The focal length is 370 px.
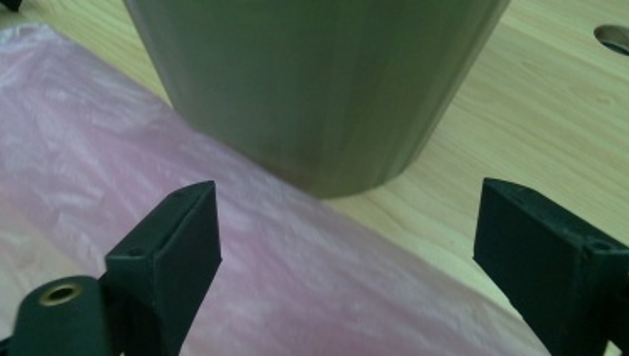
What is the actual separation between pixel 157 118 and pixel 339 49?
0.473 feet

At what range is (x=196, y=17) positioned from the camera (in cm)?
12.5

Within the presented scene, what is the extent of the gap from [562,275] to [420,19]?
0.283 ft

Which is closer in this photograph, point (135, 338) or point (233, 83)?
point (135, 338)

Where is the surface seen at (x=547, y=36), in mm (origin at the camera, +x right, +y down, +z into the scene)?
(197, -120, 305)

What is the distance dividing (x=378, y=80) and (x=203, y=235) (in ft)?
0.28

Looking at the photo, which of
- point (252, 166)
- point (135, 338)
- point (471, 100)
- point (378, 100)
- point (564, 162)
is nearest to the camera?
point (135, 338)

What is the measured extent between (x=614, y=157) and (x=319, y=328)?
8.39 inches

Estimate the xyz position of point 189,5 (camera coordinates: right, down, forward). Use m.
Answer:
(-0.042, -0.058, 0.123)

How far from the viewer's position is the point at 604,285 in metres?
0.07

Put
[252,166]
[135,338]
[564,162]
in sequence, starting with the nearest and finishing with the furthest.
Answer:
1. [135,338]
2. [252,166]
3. [564,162]

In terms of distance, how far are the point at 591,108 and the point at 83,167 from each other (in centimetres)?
32.8

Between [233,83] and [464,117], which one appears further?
[464,117]

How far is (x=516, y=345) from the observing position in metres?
0.16

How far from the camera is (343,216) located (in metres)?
0.19

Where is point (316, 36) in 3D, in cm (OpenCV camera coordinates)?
(0.1, -4.7, 12.0)

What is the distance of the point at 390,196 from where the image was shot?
0.20 metres

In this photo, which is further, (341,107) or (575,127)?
(575,127)

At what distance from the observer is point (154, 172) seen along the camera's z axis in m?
0.20

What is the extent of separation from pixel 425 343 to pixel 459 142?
0.12 m

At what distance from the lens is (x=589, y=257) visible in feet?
0.21

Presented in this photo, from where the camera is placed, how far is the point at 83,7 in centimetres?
29.2

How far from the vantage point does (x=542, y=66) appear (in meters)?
0.28
